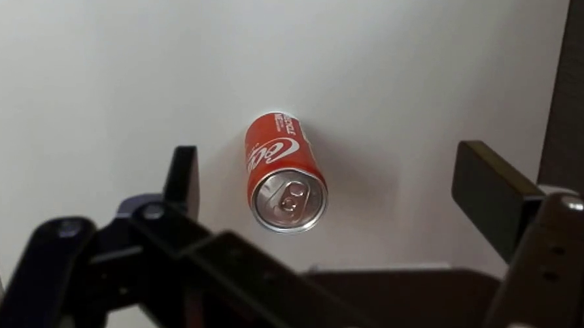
How far should the jaws open to grab the can? Say it as you would aloud.
five centimetres
Depth of the can from the viewer? Say it as you would aloud.
thirty-four centimetres
